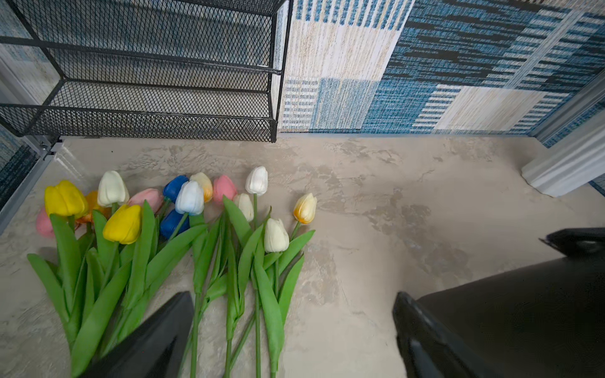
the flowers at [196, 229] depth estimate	273 millimetres
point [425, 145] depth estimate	503 millimetres
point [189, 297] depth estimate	94 millimetres
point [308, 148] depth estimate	443 millimetres
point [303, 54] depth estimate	379 millimetres
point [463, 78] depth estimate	468 millimetres
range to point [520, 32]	412 millimetres
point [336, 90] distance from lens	440 millimetres
